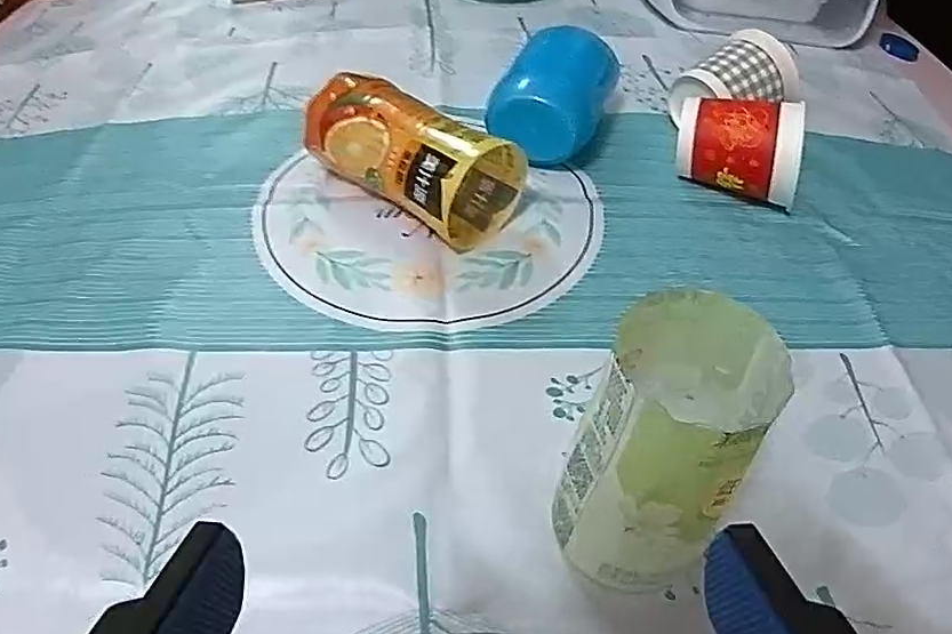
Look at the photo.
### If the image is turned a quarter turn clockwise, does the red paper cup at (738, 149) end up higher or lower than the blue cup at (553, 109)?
Lower.

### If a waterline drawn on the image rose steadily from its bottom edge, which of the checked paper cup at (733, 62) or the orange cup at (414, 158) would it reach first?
The orange cup.

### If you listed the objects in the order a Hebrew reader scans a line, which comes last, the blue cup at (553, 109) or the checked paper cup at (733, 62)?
The blue cup.

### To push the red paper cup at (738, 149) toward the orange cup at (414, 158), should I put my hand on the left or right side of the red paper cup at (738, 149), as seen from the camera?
Right.

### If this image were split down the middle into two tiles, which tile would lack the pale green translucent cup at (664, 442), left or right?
Left.

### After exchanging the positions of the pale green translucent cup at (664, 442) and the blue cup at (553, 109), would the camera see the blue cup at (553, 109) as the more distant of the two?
No.

